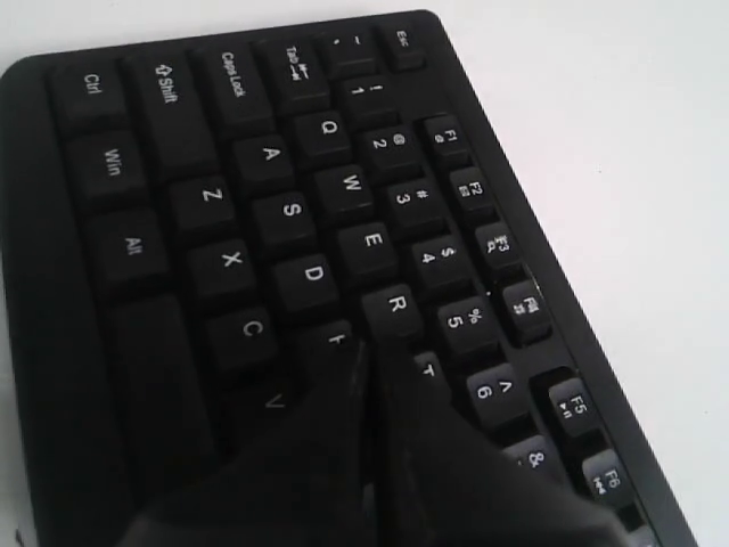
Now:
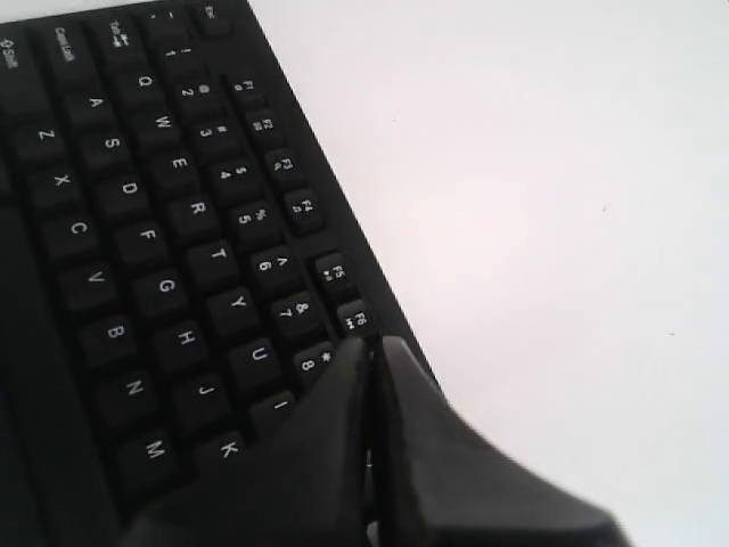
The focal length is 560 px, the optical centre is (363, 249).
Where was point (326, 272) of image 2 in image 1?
[562, 407]
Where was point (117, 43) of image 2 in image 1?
[296, 76]
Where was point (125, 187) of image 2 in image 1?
[308, 272]
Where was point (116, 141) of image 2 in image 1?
[297, 208]
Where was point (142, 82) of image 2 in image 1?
[326, 128]
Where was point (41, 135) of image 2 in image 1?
[206, 195]
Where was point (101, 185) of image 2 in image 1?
[280, 268]
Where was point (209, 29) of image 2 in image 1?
[399, 59]
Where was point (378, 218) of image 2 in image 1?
[589, 310]
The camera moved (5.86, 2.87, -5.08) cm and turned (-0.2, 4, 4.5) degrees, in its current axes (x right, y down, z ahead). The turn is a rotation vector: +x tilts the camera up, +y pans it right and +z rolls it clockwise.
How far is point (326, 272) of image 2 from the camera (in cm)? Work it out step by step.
In image 1: (562, 407)
Lens distortion: small
With the camera's turn undone = (562, 407) rotated by (0.2, -4, -4.5) degrees = (530, 387)
Shift in x = 530 − 326 = 204 px
Pixels from centre = 530 − 363 = 167 px
Depth = (focal length × move right − pixels from centre × move ahead) / shift = (560 × 5.86 − 167 × (-5.08)) / 204 = (3281.6 − (-848.36)) / 204 = 4129.96 / 204 = 20.2 cm
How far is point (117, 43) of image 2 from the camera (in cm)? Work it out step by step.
In image 1: (296, 76)
Lens distortion: small
With the camera's turn undone = (296, 76) rotated by (0.2, -4, -4.5) degrees = (242, 79)
Shift in x = 242 − 117 = 125 px
Pixels from centre = 242 − 363 = -121 px
Depth = (focal length × move right − pixels from centre × move ahead) / shift = (560 × 5.86 − (-121) × (-5.08)) / 125 = (3281.6 − 614.68) / 125 = 2666.92 / 125 = 21.3 cm
